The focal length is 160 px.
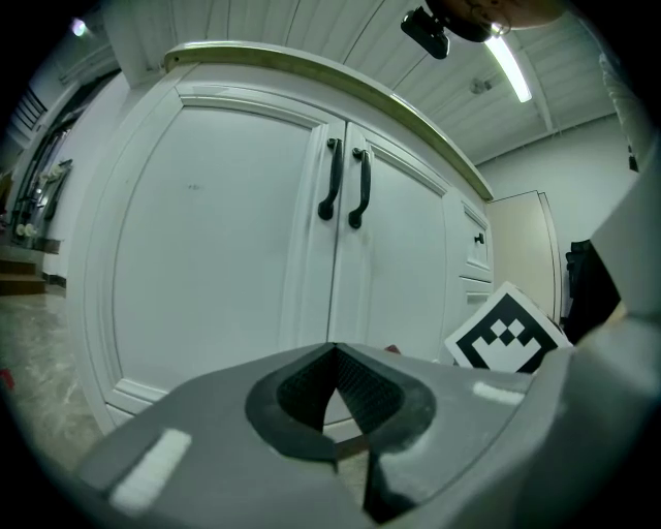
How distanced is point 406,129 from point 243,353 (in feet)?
1.585

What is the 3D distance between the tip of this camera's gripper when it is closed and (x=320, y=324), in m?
0.055

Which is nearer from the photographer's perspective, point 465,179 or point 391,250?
point 391,250

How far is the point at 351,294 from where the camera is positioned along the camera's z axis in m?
0.177

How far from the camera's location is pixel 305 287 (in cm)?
15.7

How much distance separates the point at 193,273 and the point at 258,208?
9.0 cm

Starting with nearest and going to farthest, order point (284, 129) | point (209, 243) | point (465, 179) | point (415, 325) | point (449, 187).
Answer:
point (209, 243) → point (284, 129) → point (415, 325) → point (449, 187) → point (465, 179)

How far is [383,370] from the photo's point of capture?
67mm

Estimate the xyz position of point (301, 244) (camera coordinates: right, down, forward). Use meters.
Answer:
(-0.031, -0.022, 0.159)

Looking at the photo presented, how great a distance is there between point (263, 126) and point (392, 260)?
252 millimetres

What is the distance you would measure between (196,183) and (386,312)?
10.74 inches

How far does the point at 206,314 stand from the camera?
119 millimetres

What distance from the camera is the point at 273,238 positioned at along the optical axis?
0.494 feet

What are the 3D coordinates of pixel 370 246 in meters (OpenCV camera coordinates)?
(0.049, -0.024, 0.192)

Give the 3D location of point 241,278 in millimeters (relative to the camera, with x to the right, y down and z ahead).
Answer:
(-85, 12, 136)

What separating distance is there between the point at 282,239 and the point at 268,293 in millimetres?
57

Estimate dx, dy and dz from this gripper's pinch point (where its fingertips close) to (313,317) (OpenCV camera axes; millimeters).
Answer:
(-26, 1, 48)

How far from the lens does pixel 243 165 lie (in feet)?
0.463

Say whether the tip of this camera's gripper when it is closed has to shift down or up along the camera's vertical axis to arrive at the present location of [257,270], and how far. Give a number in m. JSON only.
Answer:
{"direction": "up", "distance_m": 0.049}

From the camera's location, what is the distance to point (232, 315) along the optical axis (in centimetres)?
12.9

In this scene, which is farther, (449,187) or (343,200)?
(449,187)

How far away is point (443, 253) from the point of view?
266 mm

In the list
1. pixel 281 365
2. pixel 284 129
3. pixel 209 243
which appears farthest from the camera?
pixel 284 129

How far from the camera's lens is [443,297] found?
0.257 meters

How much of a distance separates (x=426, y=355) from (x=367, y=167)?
314 mm

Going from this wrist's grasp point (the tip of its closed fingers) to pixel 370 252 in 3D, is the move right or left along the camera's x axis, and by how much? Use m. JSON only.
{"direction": "right", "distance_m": 0.041}

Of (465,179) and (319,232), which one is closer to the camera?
(319,232)
